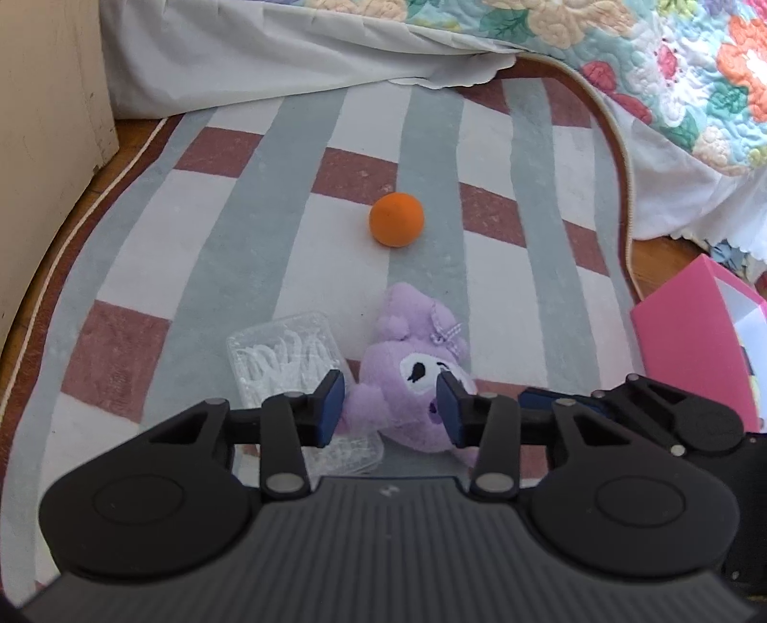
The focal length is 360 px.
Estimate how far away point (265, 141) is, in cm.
30.2
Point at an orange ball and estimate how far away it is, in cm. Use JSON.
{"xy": [396, 220], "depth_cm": 25.0}
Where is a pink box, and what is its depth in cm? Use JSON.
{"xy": [680, 335], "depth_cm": 25.0}
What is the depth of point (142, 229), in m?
0.221
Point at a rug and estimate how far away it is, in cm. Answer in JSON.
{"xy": [297, 158], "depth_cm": 29.9}
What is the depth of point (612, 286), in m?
0.336
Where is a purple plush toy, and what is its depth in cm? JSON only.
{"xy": [412, 383], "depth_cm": 16.0}
